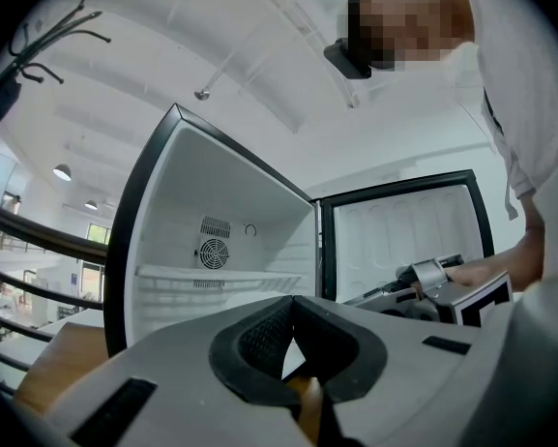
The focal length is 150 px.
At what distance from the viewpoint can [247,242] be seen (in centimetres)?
48.7

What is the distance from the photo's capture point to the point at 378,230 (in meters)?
0.305

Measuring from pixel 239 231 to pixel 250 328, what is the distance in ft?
1.397

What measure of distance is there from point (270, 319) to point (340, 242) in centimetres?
32.9

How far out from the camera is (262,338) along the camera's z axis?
7.0 cm

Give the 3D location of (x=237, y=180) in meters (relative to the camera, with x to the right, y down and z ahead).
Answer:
(-0.088, -0.090, 0.297)

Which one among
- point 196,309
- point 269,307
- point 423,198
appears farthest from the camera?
point 196,309

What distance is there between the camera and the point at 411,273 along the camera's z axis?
0.129m

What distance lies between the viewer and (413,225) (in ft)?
0.830

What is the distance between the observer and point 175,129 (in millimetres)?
165

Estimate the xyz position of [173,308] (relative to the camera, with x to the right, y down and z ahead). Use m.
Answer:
(-0.257, 0.200, 0.284)

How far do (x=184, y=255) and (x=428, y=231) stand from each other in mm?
581

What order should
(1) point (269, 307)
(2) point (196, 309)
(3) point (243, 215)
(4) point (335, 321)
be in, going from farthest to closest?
1. (3) point (243, 215)
2. (2) point (196, 309)
3. (1) point (269, 307)
4. (4) point (335, 321)

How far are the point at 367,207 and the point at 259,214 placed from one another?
31.2 cm

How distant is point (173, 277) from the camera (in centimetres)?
17.1

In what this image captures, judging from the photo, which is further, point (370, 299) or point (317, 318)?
point (370, 299)

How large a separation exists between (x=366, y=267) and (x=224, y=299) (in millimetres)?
396

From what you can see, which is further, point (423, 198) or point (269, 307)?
point (423, 198)

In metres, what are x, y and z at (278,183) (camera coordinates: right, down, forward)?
(-0.003, -0.088, 0.313)

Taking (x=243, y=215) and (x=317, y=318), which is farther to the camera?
(x=243, y=215)

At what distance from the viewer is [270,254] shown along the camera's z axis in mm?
497

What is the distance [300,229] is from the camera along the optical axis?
0.443 m

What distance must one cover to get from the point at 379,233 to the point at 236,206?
0.386 metres
